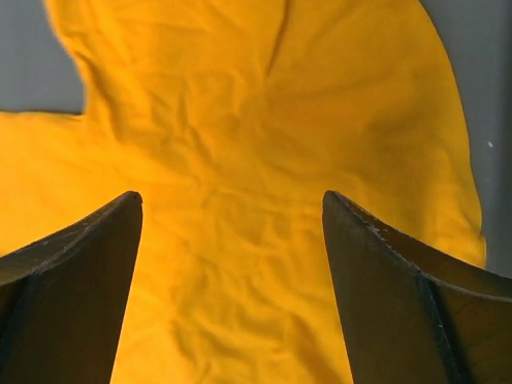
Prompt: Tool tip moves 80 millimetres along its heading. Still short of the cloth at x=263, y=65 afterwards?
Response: No.

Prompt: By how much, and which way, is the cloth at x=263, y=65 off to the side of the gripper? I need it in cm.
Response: Measured sideways from the fingers, the position of the cloth at x=263, y=65 is 1.4 centimetres to the right.

